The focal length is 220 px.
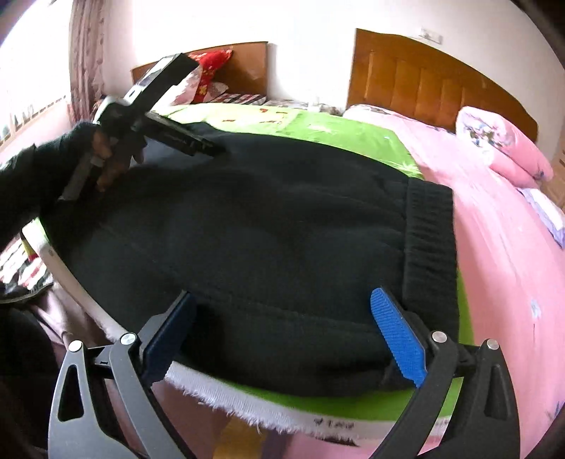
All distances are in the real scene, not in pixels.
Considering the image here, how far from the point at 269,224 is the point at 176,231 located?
0.249ft

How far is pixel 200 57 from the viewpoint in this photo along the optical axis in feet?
3.82

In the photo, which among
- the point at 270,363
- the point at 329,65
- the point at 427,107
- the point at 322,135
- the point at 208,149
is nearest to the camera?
the point at 270,363

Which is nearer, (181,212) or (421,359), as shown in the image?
(421,359)

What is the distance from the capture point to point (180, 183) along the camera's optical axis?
0.20 metres

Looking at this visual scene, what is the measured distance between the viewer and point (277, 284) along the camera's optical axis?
0.447 ft

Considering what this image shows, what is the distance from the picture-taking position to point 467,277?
0.26 meters

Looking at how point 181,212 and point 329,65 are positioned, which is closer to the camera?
point 181,212

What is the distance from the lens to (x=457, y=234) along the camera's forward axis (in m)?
0.33

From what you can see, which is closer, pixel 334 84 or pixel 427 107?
pixel 427 107

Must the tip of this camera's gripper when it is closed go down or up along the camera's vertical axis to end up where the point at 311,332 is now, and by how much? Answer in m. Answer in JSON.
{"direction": "down", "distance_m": 0.020}

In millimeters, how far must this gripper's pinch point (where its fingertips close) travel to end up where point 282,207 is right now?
76

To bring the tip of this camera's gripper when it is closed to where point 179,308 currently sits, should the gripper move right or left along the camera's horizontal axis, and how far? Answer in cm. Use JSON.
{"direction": "left", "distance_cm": 5.5}

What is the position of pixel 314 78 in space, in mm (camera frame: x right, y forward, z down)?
(229, 1302, -1143)

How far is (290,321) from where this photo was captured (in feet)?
0.40

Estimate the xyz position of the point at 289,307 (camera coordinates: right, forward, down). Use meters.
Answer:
(0.004, 0.126, 0.044)

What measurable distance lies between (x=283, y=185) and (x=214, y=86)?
1632mm

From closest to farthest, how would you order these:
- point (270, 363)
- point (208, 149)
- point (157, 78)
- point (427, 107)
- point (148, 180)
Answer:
point (270, 363), point (157, 78), point (148, 180), point (208, 149), point (427, 107)

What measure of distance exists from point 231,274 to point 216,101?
156.9 centimetres

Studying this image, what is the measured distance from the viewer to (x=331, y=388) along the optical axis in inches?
3.98

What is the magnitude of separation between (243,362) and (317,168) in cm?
17.9

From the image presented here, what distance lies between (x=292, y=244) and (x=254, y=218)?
0.04 meters

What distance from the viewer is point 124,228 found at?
0.17m

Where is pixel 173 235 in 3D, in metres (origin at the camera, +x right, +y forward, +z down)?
(-0.088, 0.159, 0.001)

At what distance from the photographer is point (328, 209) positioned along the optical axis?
0.565 feet

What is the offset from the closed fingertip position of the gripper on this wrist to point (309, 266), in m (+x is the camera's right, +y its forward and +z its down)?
(0.016, 0.015, -0.015)

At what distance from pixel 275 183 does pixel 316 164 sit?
0.05 metres
